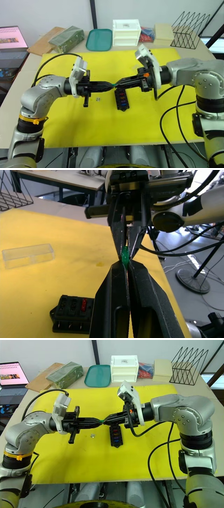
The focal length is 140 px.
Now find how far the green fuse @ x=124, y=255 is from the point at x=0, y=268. 27.7cm
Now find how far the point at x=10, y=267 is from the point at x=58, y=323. 16.3cm
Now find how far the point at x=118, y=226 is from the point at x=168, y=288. 24.0cm
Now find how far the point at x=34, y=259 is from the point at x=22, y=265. 2.9cm
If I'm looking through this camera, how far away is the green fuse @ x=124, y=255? 9.6cm
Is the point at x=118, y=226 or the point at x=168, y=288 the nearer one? The point at x=118, y=226
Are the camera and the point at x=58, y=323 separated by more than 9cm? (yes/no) Yes
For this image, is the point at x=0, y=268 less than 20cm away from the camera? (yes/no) No
